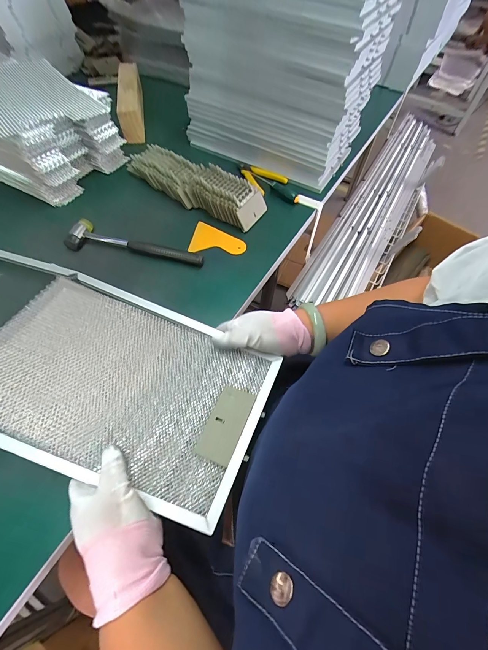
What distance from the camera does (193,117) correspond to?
672mm

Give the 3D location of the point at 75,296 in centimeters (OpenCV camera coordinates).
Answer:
(-23.6, -3.8, 41.5)

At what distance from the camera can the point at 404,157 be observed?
1.043m

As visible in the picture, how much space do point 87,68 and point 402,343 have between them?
3.727 ft

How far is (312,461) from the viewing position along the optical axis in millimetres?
188

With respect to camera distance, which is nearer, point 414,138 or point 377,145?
point 414,138

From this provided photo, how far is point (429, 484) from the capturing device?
14.0cm

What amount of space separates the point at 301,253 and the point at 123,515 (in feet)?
4.747

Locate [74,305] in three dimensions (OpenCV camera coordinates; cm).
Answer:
(-23.5, -2.6, 40.9)

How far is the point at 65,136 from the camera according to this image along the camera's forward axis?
59.5 cm

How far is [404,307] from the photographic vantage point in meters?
0.246

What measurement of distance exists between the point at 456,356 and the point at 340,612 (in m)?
0.156

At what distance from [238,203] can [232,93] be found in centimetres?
27.1

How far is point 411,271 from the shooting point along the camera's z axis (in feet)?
3.434

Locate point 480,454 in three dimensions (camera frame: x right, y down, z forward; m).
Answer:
(0.112, 0.062, 0.138)

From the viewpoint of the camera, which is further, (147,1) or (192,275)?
(147,1)

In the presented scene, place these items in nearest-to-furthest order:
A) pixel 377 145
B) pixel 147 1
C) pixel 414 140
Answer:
1. pixel 147 1
2. pixel 414 140
3. pixel 377 145

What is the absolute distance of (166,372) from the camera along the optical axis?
1.226 ft

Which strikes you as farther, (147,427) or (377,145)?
(377,145)

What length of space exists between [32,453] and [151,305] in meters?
0.218

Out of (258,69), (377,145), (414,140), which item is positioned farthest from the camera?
(377,145)

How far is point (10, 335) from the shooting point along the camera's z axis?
367 mm

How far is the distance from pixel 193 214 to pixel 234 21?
369mm
